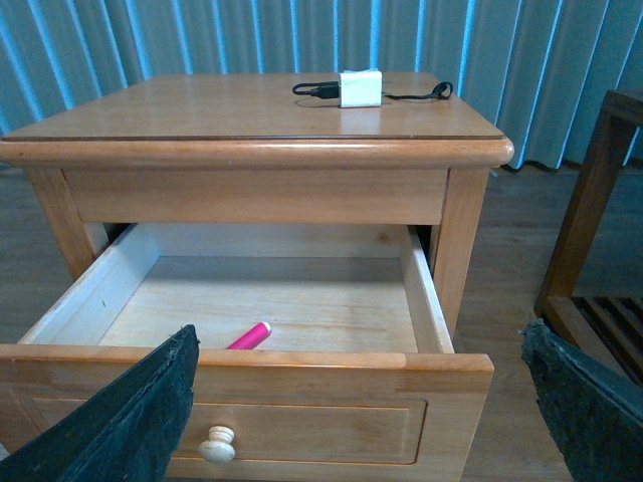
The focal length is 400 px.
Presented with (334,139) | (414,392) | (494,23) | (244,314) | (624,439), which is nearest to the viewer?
(624,439)

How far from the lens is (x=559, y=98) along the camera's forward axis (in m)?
1.579

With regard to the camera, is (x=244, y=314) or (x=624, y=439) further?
(x=244, y=314)

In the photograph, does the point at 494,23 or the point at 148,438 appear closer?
the point at 148,438

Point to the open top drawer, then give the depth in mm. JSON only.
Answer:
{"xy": [432, 302], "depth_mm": 358}

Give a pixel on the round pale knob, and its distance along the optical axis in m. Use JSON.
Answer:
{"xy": [218, 444], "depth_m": 0.277}

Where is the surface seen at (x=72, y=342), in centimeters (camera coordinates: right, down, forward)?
(-23.3, 9.0, 36.9)

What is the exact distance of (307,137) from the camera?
0.357m

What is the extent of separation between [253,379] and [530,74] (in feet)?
5.612

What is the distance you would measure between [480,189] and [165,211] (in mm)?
312

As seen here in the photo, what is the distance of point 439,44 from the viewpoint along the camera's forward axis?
1.506 meters

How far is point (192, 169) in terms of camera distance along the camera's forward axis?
374 mm

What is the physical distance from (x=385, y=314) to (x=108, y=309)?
30.4cm

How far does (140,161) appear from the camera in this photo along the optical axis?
363mm

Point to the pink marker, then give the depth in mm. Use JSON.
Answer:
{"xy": [249, 336], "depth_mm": 407}

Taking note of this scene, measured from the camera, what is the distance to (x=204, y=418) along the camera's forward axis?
28.8 cm

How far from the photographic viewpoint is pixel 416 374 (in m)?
0.253

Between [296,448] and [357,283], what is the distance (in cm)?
23.4

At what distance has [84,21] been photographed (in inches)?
57.27

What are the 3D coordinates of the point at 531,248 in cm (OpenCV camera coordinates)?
(60.6, 0.7, 115.0)
